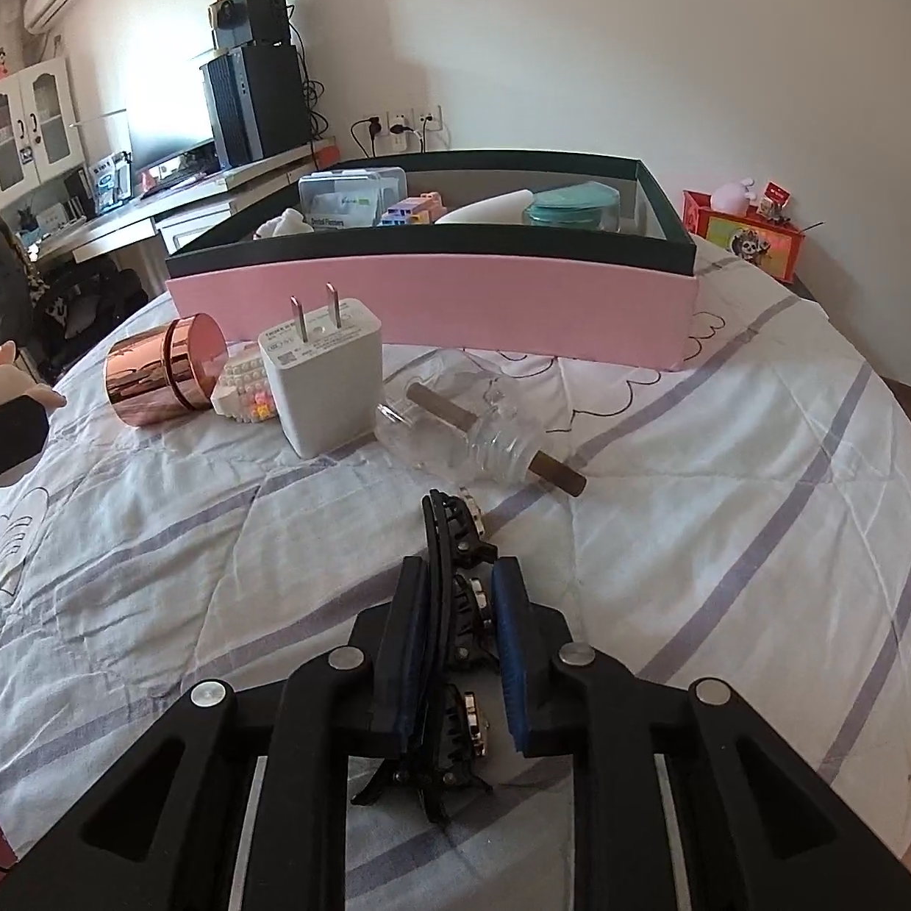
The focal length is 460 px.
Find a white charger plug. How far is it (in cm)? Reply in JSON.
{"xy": [325, 381], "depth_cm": 14.2}
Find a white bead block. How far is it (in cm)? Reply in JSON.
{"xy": [243, 392], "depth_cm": 16.5}
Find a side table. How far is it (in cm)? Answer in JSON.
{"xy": [803, 289], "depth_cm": 92.0}
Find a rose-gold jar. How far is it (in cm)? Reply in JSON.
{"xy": [159, 374], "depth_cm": 16.4}
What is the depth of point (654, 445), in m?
0.150
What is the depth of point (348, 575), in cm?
12.6
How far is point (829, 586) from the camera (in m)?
0.101
